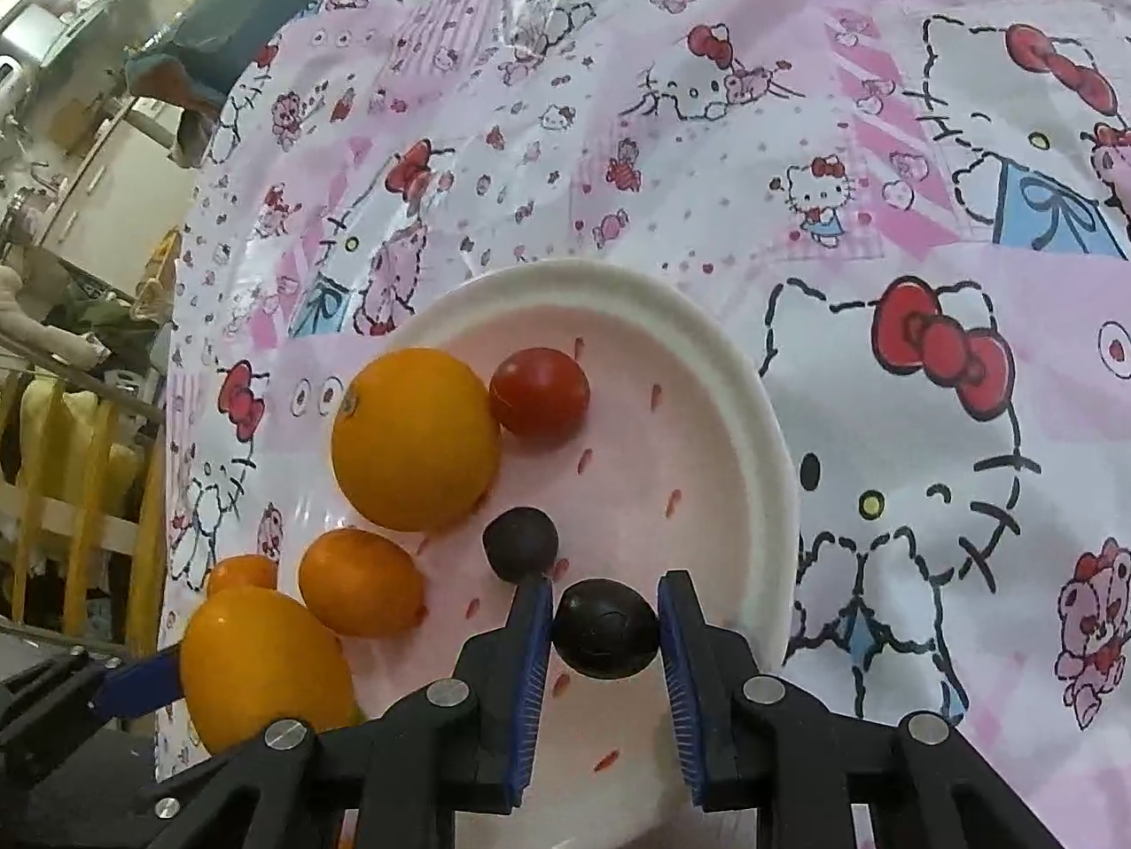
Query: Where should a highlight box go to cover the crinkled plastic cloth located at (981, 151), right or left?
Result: right
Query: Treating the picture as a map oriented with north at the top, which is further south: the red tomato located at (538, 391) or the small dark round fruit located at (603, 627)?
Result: the small dark round fruit
